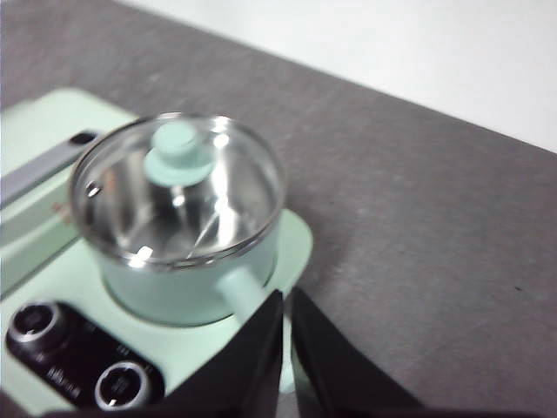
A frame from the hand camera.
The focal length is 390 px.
depth reading for the point at <387, 263> - 44.5 centimeters
depth to the point at <494, 275> - 44.6 centimeters
Distance (the point at <270, 362>, the point at <310, 350>) - 1.3 centimeters
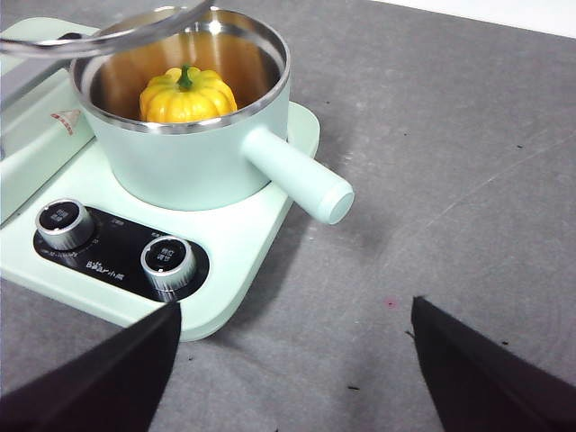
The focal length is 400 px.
depth reading for the yellow-orange pumpkin at <187, 94> - 33.0 centimeters
depth to the point at <294, 135> - 38.4 centimeters
Distance (the yellow-orange pumpkin at <187, 94>, the steamer at <193, 153>) - 8.1 centimeters
